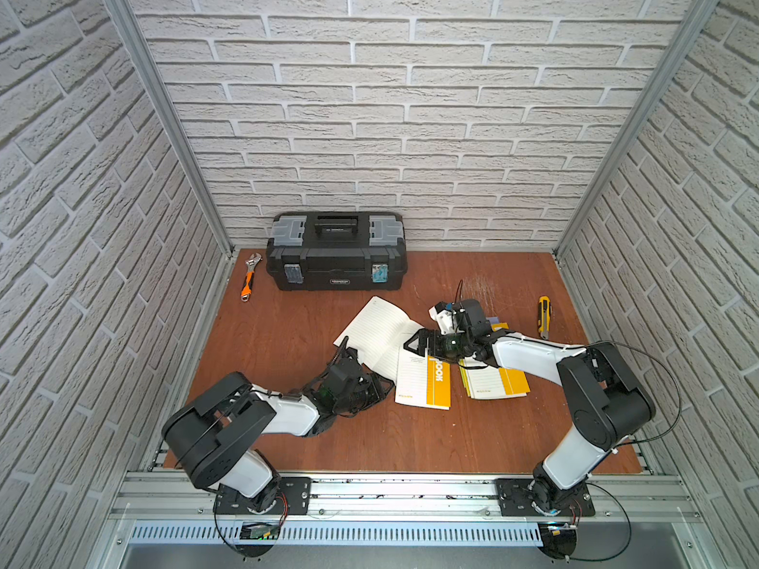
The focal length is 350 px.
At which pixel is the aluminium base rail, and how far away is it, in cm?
(351, 522), 73.1 cm
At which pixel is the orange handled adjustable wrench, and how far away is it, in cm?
(247, 286), 110.8 cm
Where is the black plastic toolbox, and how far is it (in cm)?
(306, 250), 98.0 cm
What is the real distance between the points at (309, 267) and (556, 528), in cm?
84.6
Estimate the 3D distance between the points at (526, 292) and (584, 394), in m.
0.680
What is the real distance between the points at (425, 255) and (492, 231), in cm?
24.9
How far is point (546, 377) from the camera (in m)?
0.577
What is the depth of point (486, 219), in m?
1.186
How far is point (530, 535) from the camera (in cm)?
71.7
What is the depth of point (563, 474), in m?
0.622
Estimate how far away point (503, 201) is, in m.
1.127
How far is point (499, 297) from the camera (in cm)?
110.1
